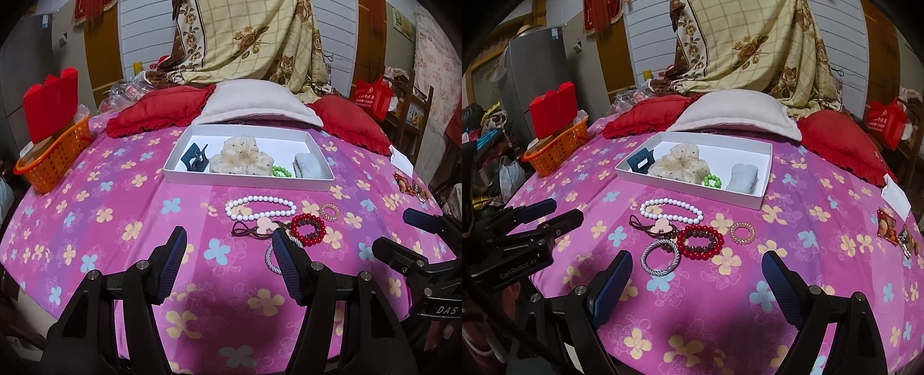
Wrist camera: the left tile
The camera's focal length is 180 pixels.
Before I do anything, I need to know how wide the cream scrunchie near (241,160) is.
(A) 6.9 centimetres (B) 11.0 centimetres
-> (B) 11.0 centimetres
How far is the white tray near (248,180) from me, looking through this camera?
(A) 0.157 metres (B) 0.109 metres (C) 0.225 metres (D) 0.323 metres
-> (D) 0.323 metres
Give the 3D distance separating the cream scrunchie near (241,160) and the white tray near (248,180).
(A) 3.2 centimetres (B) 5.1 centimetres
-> (B) 5.1 centimetres
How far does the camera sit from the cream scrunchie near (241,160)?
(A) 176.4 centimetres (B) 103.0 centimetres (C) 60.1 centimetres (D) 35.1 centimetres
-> (D) 35.1 centimetres
